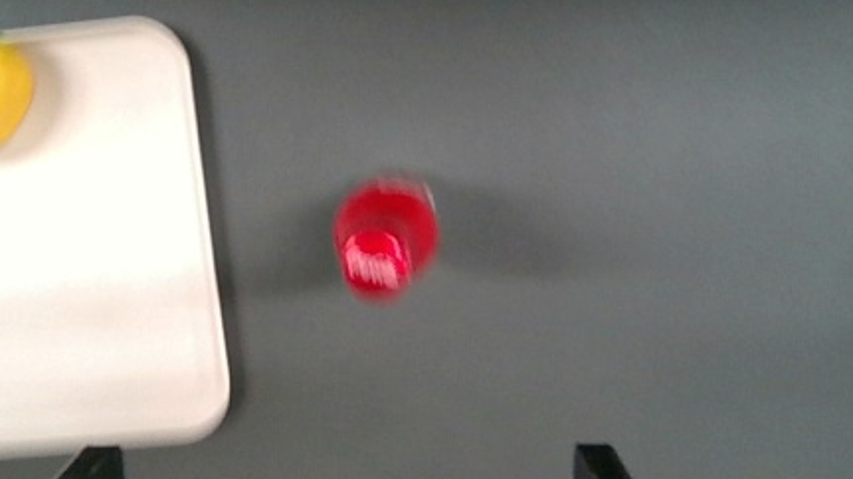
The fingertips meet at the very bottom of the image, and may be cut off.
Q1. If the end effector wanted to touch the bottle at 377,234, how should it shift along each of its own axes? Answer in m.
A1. Right: 0.004 m, up: 0.016 m, forward: 0.170 m.

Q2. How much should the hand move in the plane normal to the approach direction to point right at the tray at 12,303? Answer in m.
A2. Left: 0.228 m, down: 0.054 m.

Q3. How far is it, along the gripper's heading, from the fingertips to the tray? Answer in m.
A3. Around 0.315 m.

